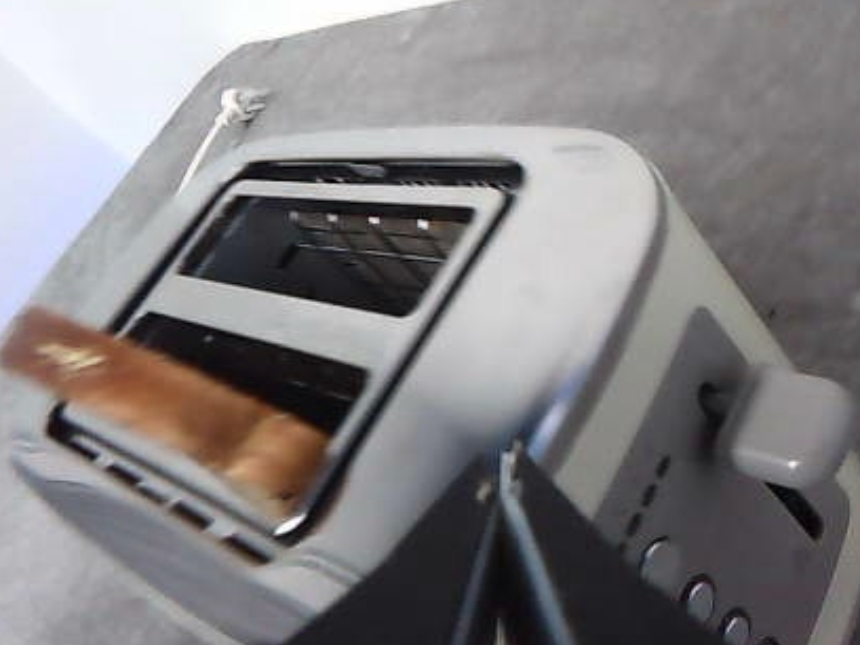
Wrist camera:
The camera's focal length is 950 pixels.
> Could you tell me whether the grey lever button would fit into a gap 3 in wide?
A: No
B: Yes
B
